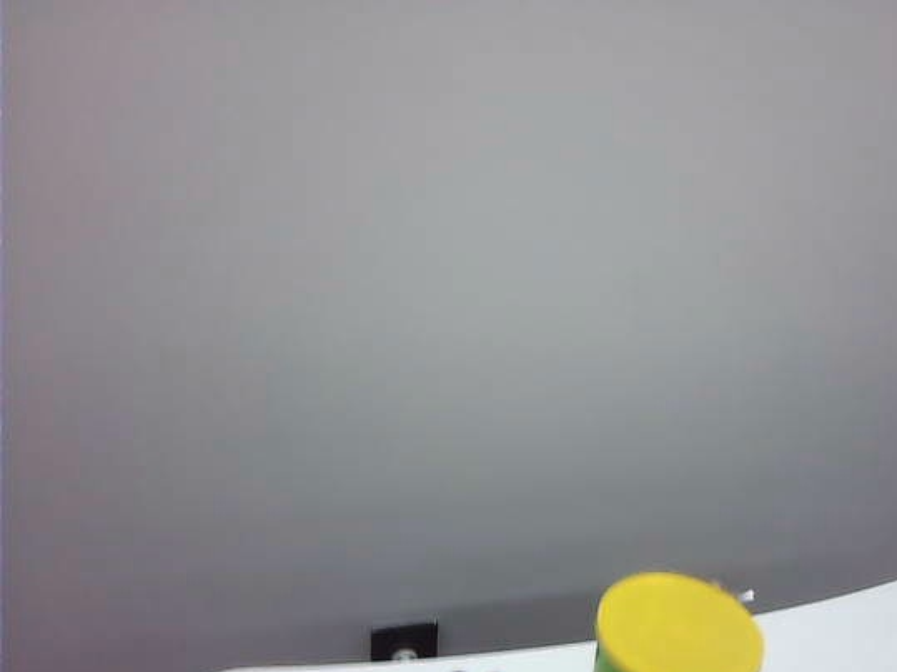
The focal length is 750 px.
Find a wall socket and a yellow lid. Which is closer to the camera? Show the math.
Wall socket: at (405, 641), depth: about 99.3 cm
Yellow lid: at (674, 632), depth: about 32.4 cm
Depths: 32.4 < 99.3
Closer: yellow lid
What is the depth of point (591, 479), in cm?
95.9
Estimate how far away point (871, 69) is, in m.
0.801
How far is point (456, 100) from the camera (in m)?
0.702
